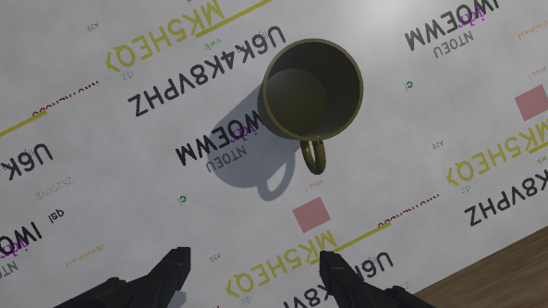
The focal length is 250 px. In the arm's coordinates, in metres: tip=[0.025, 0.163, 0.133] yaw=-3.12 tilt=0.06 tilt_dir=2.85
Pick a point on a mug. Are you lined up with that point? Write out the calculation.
Mug: pixel (311, 95)
Going straight down, the gripper lands at: (248, 189)
Gap right in the picture ≈ 0.072 m
Gap up in the picture ≈ 0.114 m
Picture right, in the arm's axes = (cos(yaw), sin(yaw)) = (cos(-3.12), sin(-3.12)) = (-1.000, -0.022)
Picture up, in the arm's axes = (-sin(yaw), cos(yaw)) = (0.022, -1.000)
Move = gap right * picture right + gap up * picture up = 0.072 * (-1.000, -0.022) + 0.114 * (0.022, -1.000) = (-0.069, -0.116) m
Target = tip + move = (0.025, 0.163) + (-0.069, -0.116) = (-0.044, 0.047) m
Length of the move = sqrt((-0.069)^2 + (-0.116)^2) = 0.135 m
Lined up (within 0.02 m)? 0.135 >= 0.02, so no
